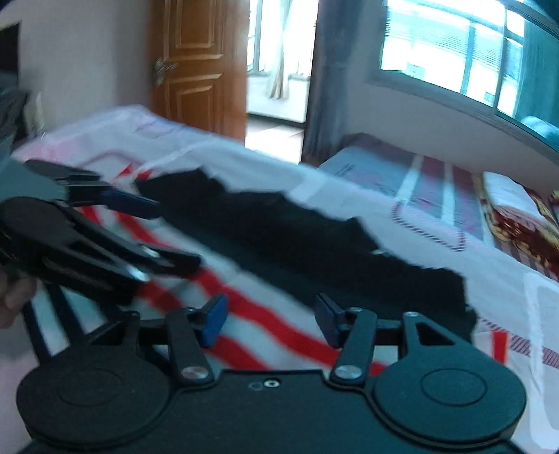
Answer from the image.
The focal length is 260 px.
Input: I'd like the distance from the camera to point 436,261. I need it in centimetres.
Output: About 23.5 centimetres
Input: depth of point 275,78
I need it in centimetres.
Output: About 308.7 centimetres
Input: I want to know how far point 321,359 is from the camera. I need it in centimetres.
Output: About 14.5 centimetres
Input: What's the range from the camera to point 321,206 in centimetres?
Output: About 29.8 centimetres
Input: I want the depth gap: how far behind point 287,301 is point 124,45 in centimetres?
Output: About 95.2 centimetres
